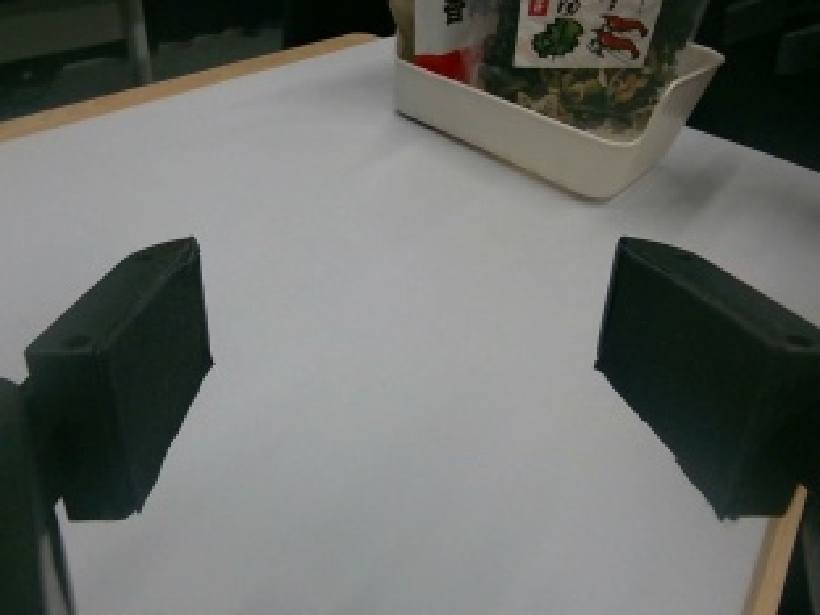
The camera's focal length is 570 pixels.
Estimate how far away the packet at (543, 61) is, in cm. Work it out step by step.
True size ≈ 19.7 cm
Opposite edges: (411, 61), (676, 61)
Size in pixels = 676 − 411 = 265 px
Distance from the camera = focal length × true size / size in pixels = 570 × 19.7 / 265 = 42.4 cm
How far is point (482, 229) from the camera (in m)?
0.388
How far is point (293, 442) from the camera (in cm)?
24.6
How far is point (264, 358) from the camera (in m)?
0.280
